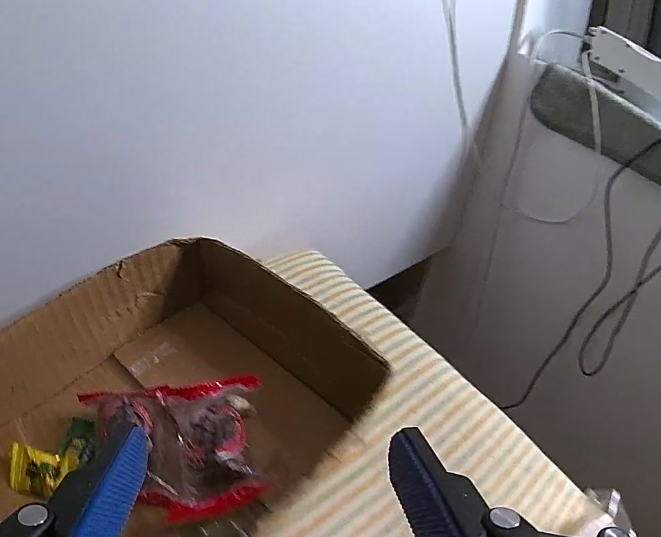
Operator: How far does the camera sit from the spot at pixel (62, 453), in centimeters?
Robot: 19
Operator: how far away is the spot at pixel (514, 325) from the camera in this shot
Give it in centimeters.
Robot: 60
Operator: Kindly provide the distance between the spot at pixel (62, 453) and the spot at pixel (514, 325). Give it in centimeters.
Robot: 60
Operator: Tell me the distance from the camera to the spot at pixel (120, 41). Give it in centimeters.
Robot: 20
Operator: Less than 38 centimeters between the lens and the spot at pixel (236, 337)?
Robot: yes
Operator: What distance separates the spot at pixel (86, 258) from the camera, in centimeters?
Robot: 26
